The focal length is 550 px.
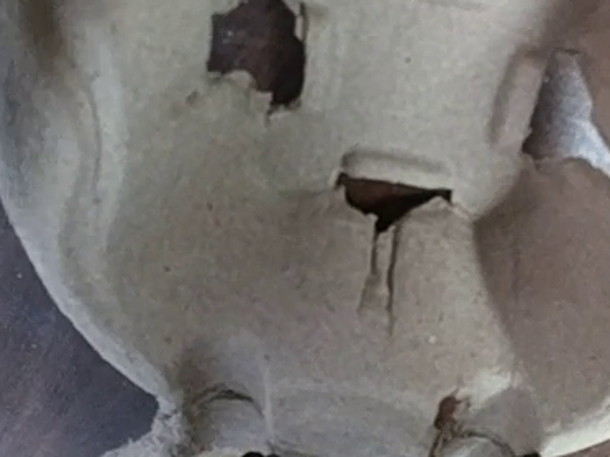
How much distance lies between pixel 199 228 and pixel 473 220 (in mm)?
51

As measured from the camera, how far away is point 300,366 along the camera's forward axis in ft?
0.295

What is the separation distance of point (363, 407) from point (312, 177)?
0.042m

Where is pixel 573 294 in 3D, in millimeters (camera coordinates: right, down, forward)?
(45, 12, 85)

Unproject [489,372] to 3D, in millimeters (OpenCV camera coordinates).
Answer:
(31, 25, 88)

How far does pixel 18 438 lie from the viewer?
0.181 metres

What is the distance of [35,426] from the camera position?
173 millimetres

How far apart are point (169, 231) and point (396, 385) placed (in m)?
0.047

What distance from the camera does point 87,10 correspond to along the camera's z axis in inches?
3.54

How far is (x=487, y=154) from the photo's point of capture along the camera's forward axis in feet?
0.314

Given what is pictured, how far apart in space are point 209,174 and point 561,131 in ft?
0.213

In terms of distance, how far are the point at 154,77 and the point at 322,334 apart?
5.3cm

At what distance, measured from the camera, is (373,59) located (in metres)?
0.093

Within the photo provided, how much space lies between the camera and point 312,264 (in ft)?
0.319

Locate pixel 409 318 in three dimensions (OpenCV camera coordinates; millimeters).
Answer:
(17, 15, 92)

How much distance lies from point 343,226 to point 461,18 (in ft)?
0.140

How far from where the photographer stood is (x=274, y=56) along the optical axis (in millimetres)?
99

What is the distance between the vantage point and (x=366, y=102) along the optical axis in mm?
96
